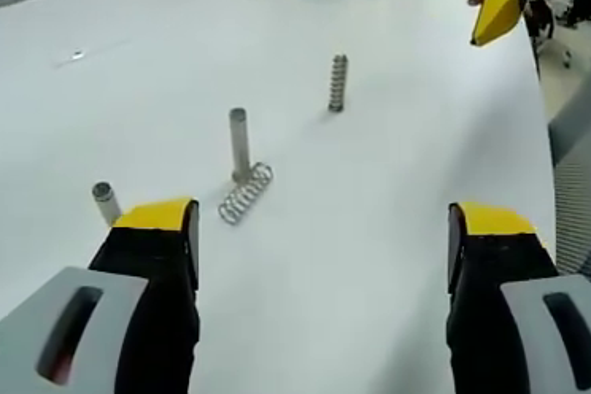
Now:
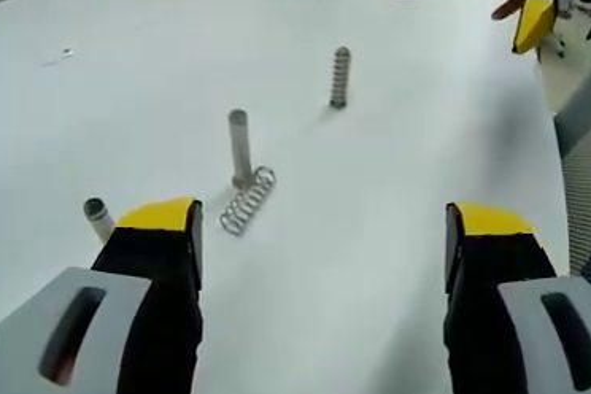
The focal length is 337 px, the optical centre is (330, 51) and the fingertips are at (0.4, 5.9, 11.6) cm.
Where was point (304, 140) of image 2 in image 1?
[302, 140]
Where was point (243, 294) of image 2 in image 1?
[242, 288]
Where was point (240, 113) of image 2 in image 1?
[240, 111]
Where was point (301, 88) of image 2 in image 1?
[300, 91]
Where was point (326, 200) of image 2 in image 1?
[320, 196]
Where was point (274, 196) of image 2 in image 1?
[270, 190]
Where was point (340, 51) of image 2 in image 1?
[339, 57]
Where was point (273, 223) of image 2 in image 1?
[271, 216]
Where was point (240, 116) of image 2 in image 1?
[240, 114]
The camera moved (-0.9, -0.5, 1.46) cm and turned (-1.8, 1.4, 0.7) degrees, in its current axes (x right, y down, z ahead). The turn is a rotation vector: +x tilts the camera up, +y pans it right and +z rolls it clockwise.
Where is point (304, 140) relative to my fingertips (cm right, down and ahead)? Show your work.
In image 1: (302, 140)
Lens distortion: small
With the camera's turn undone = (302, 140) rotated by (1.8, -1.4, -0.7) degrees = (295, 129)
Parallax in y = 129 − 140 = -11 px
Pixels from centre = 129 − 51 = 78 px
Depth = (focal length × move down − pixels from centre × move ahead) ÷ parallax = (337 × (-0.5) − 78 × 1.46) ÷ (-11) = (-168.5 − 113.88) ÷ (-11) = -282.38 ÷ (-11) = 25.7 cm
Right of the camera ≈ -2.1 cm
Down from the camera ≈ 7.0 cm
From the fingertips = (right, down, depth) − fingertips = (-2.1, 7.0, 25.7) − (0.4, 5.9, 11.6) = (-2.5, 1.1, 14.1) cm
If I closed now, would that point be between the fingertips? no
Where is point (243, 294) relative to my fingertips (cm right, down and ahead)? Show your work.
In image 1: (242, 288)
Lens distortion: too large to triangulate
Depth by eye ≈ 13.6 cm
Right of the camera ≈ -4.5 cm
Down from the camera ≈ 12.5 cm
From the fingertips = (right, down, depth) − fingertips = (-4.5, 12.5, 13.6) − (0.4, 5.9, 11.6) = (-4.9, 6.6, 2.0) cm
If I closed now, would that point be between the fingertips? no
